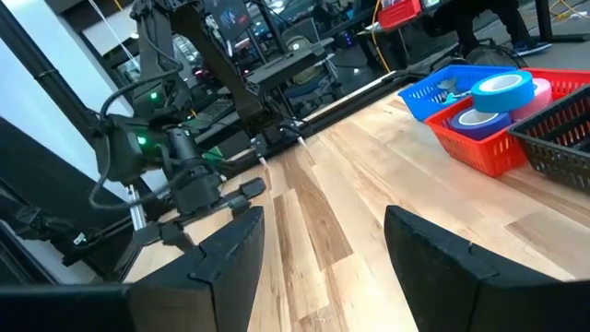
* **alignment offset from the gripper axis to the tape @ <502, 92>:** Right by 8.5 inches; up by 0.7 inches.
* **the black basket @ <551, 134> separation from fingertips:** 12.3 inches.
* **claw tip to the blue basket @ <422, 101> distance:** 16.8 inches.
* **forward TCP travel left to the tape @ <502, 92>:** 9.5 inches.
